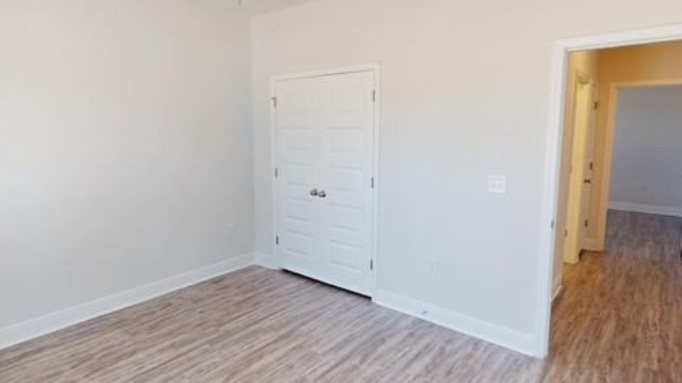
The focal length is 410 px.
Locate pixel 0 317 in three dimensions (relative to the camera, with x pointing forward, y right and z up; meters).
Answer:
(2.83, -2.49, -0.92)

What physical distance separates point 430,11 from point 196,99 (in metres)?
2.32

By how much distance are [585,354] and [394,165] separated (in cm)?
192

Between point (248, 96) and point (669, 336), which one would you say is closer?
point (669, 336)

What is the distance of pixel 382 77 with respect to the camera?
11.5 feet

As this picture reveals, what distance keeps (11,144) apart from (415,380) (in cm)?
324

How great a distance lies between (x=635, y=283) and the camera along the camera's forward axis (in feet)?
14.6

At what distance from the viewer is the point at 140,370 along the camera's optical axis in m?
2.67

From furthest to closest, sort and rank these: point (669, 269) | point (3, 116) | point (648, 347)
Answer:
1. point (669, 269)
2. point (648, 347)
3. point (3, 116)

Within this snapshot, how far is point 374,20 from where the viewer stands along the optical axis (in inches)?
138

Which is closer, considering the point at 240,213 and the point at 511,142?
the point at 511,142

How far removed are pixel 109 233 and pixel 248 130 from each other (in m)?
1.81

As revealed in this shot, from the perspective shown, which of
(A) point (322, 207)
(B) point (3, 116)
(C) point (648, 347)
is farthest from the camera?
(A) point (322, 207)

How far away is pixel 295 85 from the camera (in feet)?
13.6

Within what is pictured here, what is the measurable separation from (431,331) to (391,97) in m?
1.93

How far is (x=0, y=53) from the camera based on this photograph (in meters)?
2.64

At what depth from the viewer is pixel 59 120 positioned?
2995 mm

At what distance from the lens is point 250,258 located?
4.74 metres

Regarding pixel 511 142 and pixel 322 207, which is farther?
pixel 322 207

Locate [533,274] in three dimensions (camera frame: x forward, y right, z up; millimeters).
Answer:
(3001, 1332, -574)

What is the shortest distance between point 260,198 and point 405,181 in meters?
1.87

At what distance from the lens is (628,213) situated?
26.0ft

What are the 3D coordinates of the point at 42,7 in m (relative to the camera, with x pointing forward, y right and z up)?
(2.80, -2.22, 1.37)
